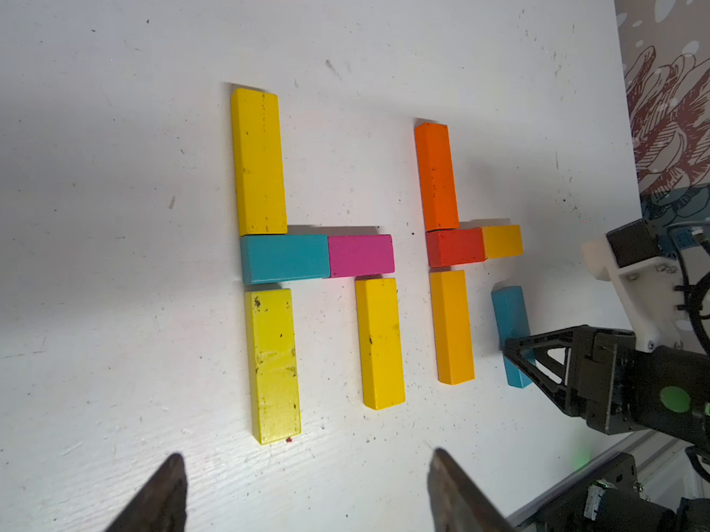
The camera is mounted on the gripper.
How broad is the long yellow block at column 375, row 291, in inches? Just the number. 1.2
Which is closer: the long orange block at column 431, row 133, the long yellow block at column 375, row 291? long yellow block
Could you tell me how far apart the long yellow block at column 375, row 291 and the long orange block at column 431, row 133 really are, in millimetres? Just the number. 148
